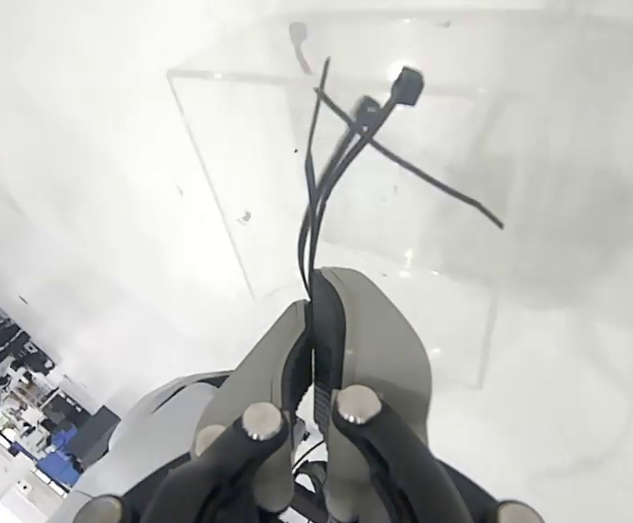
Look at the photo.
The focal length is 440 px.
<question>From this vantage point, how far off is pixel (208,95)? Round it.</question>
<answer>7 inches.</answer>
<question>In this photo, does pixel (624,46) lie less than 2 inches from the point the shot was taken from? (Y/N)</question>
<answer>N.</answer>
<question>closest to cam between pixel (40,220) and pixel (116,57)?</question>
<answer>Pixel (116,57).</answer>
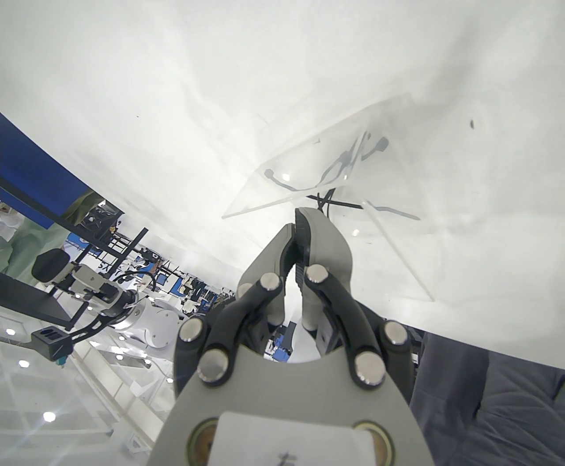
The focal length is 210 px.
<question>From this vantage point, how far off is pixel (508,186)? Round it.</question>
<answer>3 inches.</answer>
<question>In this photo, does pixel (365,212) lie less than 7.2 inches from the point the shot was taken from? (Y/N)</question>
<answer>Y.</answer>
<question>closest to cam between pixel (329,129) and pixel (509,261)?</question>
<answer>Pixel (329,129).</answer>
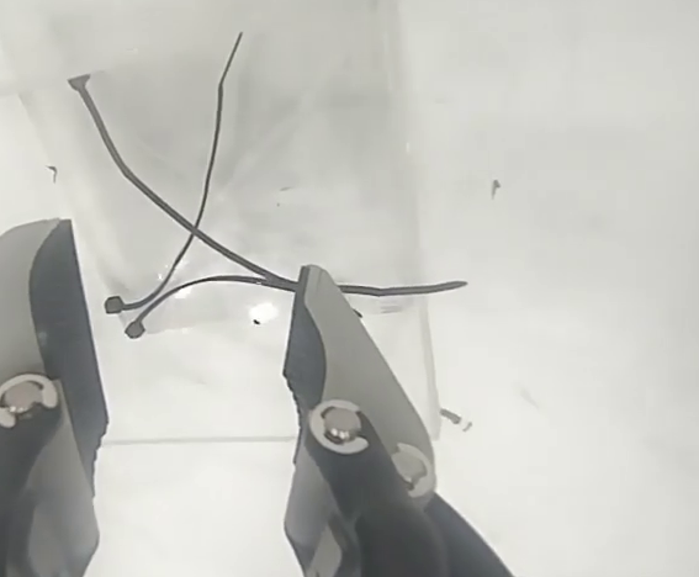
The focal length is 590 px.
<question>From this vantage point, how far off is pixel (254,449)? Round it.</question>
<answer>8 inches.</answer>
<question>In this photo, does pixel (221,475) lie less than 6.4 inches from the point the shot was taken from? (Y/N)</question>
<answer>N.</answer>
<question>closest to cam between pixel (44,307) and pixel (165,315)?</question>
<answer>Pixel (44,307).</answer>
